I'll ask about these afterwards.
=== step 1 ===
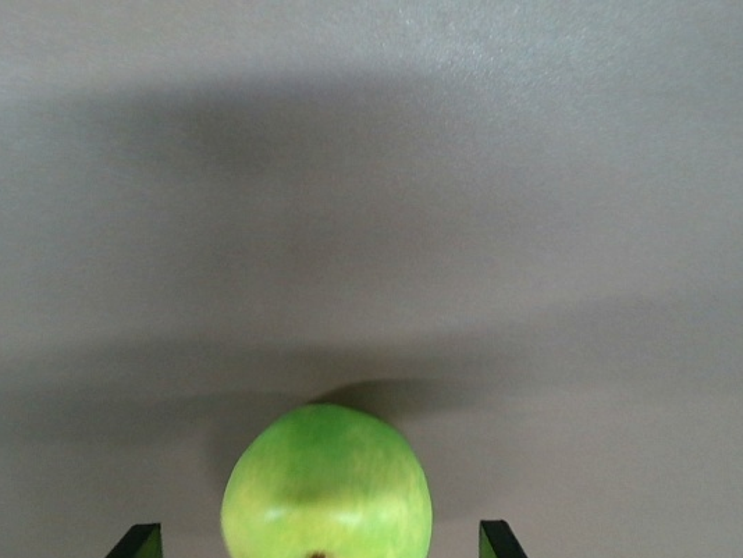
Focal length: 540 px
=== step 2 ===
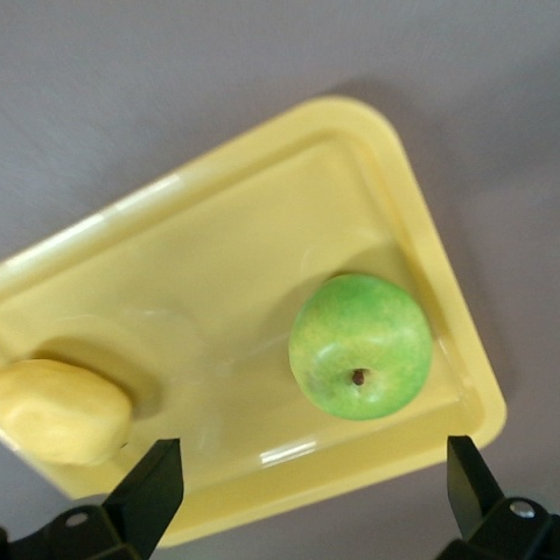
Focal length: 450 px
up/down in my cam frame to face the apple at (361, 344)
up

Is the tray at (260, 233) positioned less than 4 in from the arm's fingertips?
nope

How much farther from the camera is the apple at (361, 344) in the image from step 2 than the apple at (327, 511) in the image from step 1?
1.9 in

